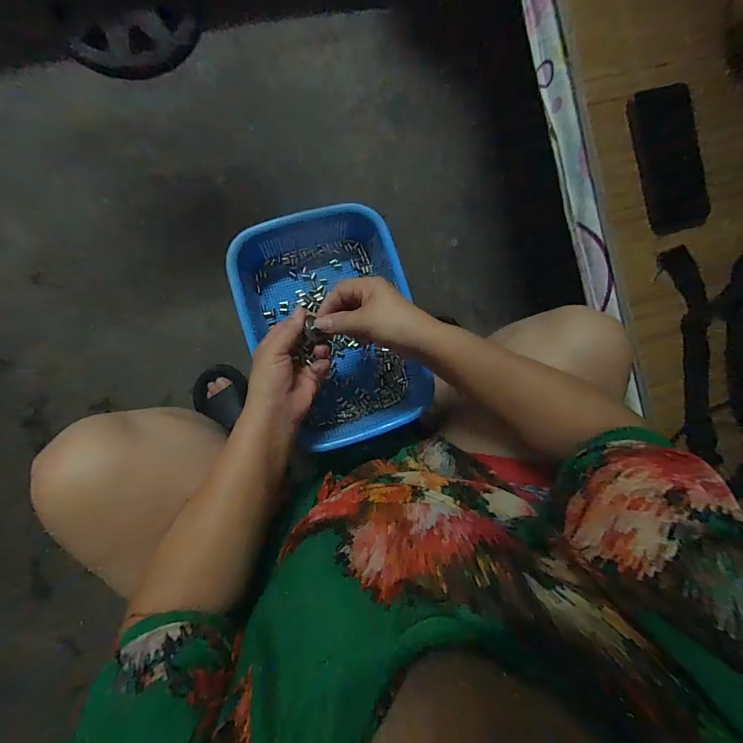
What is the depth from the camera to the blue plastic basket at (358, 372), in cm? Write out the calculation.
Edges: (296, 213), (367, 441)
Physical size across the view ≈ 32.2 cm
Size in pixels = √((367 − 296)² + (441 − 213)²) = 239 px
Focal length ≈ 360 px
Distance from the camera = focal length × physical size / size in pixels = 360 × 32.2 / 239 = 48.5 cm
